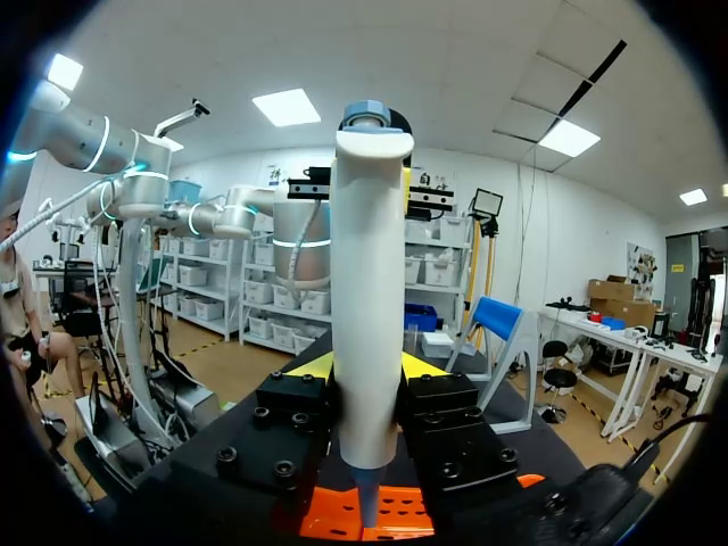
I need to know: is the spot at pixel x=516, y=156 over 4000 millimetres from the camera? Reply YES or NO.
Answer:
NO
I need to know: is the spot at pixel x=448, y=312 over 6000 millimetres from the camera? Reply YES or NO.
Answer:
NO
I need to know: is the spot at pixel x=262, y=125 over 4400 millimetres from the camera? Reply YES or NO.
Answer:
NO
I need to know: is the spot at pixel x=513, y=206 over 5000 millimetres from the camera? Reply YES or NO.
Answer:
NO
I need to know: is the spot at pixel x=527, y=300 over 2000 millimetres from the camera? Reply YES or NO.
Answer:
YES
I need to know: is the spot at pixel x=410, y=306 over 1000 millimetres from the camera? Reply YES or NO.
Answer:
YES
